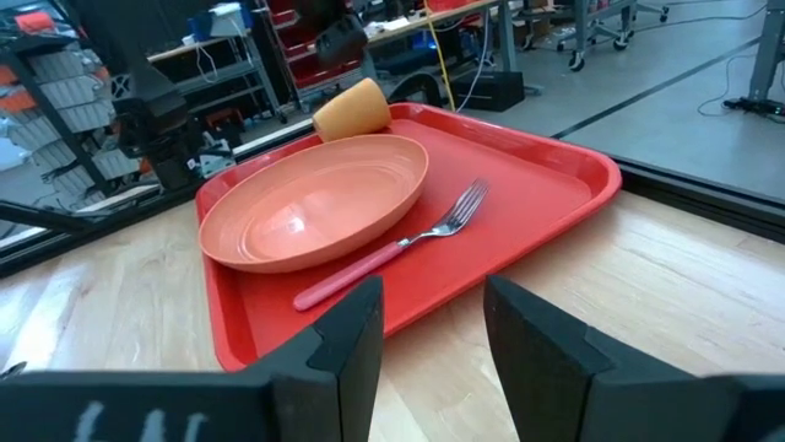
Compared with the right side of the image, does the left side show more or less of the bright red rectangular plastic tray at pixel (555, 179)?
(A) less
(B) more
(A)
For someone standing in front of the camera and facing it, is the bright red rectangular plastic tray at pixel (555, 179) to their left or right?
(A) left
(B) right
(A)
